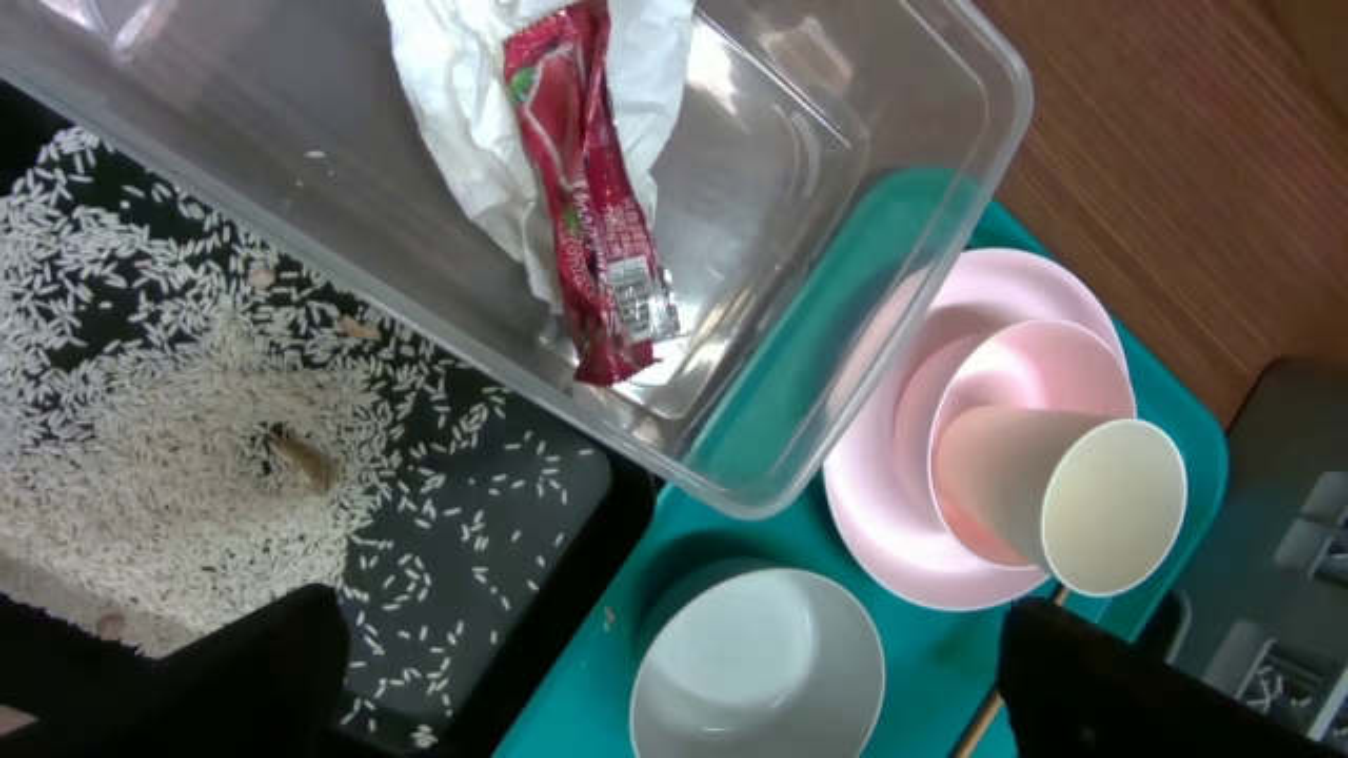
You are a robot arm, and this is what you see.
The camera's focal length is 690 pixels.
Please work out how wide the cup near (1064,476) is. Give it in inches. Tell me briefly. 2.6 inches or so.
How far do you reckon the cup near (1064,476) is from the bowl near (761,674), in inches? Tell me briefly. My estimate is 6.9 inches.
